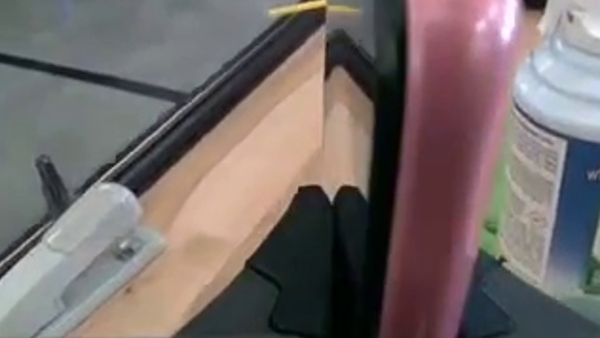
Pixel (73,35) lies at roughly 2.80 m from the camera.
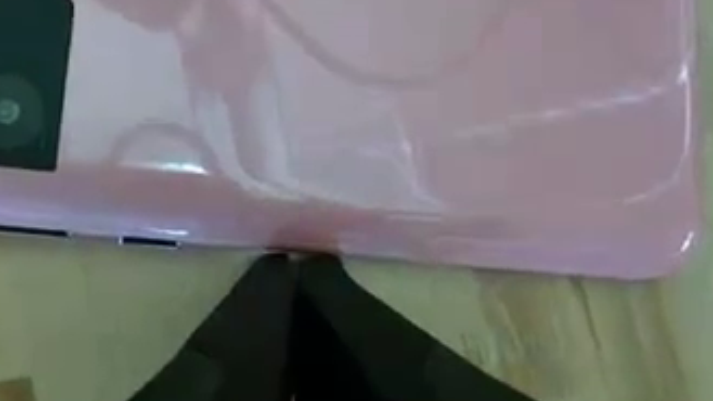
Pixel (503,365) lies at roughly 0.12 m from the camera.
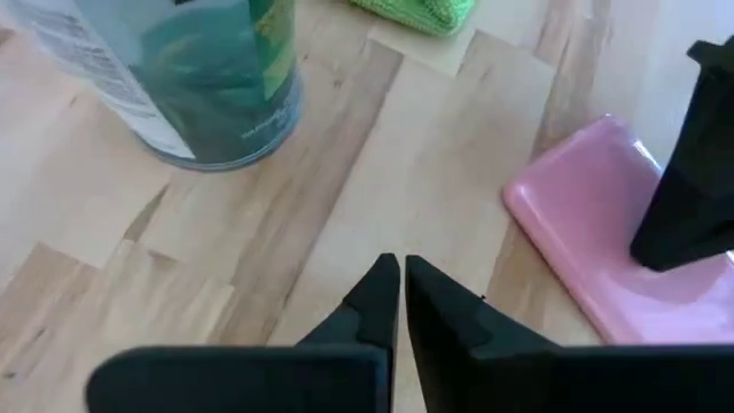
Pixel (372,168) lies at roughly 0.15 m from the camera.
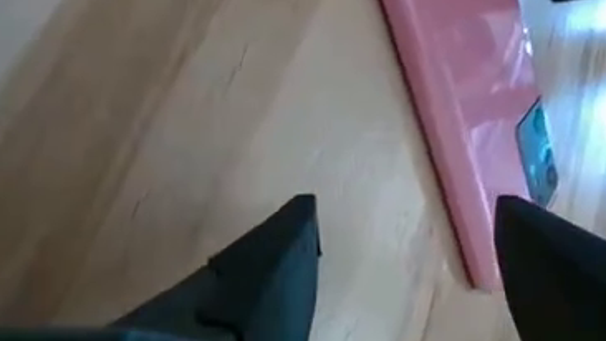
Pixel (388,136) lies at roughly 0.14 m from the camera.
